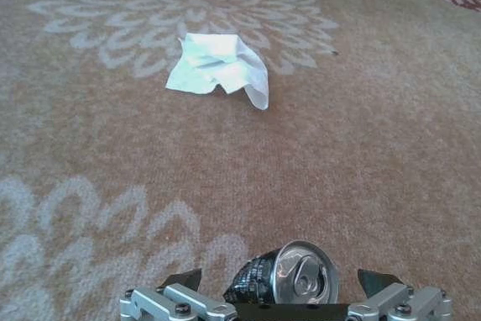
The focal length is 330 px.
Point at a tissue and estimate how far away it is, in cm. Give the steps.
Location: (213, 59)
Endpoints: (181, 57), (267, 76)
Size in pixels = sqrt((267 - 181)**2 + (76 - 57)**2) = 88 px
Real size ~ 11.0 cm
Distance from the camera = focal length * real size / size in pixels = 330 * 11.0 / 88 = 41.2 cm
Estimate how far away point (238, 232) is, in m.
0.27
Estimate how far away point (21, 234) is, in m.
0.23
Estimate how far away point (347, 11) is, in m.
0.60
